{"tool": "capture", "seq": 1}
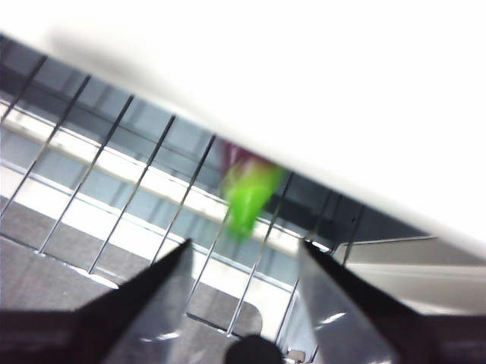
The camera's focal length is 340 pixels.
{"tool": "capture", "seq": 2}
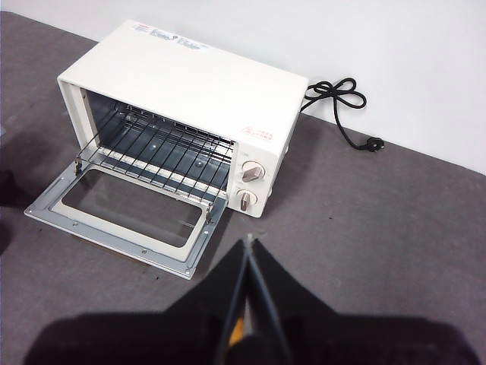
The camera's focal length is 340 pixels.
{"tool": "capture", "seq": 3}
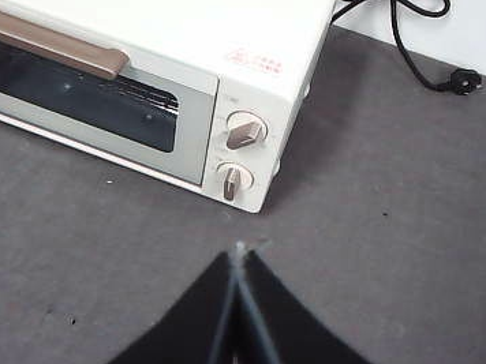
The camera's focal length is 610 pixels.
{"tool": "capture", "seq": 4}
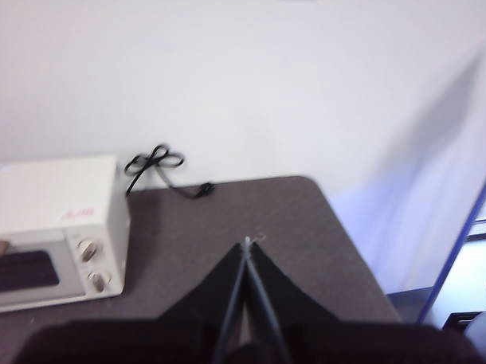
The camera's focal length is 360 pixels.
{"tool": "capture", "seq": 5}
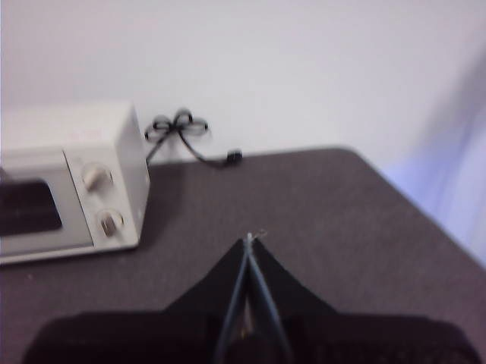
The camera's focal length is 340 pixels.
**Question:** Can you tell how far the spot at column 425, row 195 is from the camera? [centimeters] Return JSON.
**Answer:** {"value_cm": 109.1}

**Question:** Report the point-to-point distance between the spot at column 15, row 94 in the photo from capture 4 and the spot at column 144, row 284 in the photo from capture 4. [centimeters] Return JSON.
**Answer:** {"value_cm": 49.8}

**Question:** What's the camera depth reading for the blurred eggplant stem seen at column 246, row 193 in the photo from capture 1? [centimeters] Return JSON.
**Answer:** {"value_cm": 15.9}

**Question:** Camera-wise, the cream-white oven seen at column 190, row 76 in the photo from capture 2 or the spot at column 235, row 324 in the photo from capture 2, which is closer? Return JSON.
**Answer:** {"value": "spot at column 235, row 324 in the photo from capture 2"}

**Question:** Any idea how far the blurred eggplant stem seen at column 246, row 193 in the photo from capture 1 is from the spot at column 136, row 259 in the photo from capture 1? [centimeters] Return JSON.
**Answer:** {"value_cm": 11.7}

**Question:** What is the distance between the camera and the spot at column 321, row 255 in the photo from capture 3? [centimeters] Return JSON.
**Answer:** {"value_cm": 65.1}

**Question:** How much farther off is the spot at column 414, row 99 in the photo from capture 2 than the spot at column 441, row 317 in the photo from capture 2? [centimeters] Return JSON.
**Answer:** {"value_cm": 16.8}

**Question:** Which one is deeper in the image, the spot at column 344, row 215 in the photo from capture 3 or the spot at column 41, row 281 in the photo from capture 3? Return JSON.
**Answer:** {"value": "spot at column 344, row 215 in the photo from capture 3"}

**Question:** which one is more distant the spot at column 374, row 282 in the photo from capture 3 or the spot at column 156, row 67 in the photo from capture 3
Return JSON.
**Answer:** {"value": "spot at column 374, row 282 in the photo from capture 3"}

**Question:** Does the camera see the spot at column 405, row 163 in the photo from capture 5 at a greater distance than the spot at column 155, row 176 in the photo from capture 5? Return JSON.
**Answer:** {"value": true}

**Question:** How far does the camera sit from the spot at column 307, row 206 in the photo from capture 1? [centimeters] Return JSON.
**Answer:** {"value_cm": 24.3}

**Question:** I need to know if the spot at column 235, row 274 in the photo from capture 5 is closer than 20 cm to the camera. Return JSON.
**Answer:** {"value": true}

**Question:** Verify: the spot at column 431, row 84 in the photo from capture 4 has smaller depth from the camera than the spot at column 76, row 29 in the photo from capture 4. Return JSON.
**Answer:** {"value": false}

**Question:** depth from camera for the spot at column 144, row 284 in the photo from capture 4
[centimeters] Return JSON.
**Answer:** {"value_cm": 72.8}

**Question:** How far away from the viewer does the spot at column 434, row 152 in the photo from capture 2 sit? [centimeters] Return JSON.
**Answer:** {"value_cm": 85.2}

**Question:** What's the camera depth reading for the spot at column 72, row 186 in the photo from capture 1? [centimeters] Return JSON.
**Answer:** {"value_cm": 22.9}

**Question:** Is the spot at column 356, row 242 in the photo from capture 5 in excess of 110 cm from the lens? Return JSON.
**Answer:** {"value": false}

